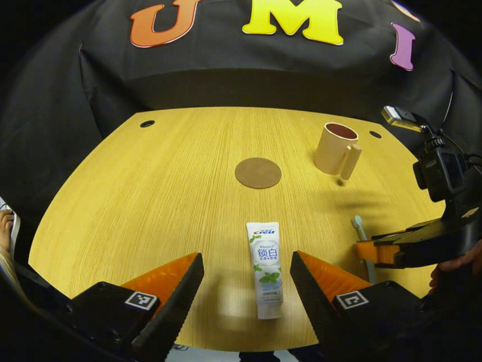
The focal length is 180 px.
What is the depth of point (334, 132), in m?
0.343
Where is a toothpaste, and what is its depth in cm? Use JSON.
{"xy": [263, 232], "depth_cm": 23.5}
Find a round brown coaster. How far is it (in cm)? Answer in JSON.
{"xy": [257, 172], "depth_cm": 34.3}
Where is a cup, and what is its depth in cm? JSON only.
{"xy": [338, 151], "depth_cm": 30.9}
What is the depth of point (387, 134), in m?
0.571
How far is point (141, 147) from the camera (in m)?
0.393
